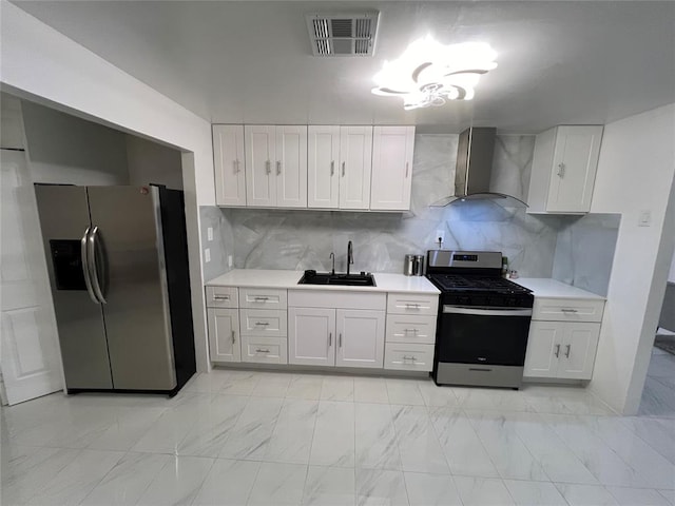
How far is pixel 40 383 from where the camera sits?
225 cm

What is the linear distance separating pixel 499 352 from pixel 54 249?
151 inches

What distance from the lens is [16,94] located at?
1154 millimetres

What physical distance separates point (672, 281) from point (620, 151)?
2.46m

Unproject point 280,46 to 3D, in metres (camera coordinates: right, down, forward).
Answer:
(-0.28, -1.02, 1.31)

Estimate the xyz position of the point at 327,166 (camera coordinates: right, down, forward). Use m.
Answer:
(-0.10, -0.86, 2.62)

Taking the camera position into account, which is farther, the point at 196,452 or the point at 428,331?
the point at 428,331

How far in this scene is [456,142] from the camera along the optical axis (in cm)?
280

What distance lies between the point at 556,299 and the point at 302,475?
2490 mm

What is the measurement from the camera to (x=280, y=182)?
2.66 m

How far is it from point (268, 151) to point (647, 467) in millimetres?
3736

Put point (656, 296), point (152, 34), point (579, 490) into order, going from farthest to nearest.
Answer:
point (656, 296) > point (579, 490) > point (152, 34)

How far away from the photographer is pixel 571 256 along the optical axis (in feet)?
8.96

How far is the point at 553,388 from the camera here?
2525mm

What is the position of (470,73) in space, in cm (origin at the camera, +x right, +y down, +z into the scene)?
(67, -90, 133)

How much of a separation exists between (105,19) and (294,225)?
6.81ft

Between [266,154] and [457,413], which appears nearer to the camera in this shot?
[457,413]

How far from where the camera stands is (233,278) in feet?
8.86

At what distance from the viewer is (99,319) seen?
2.17 m

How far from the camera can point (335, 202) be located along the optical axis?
2.68 meters

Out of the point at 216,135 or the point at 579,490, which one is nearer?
the point at 579,490

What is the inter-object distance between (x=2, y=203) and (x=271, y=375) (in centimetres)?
256

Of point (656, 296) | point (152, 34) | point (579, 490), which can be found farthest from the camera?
point (656, 296)
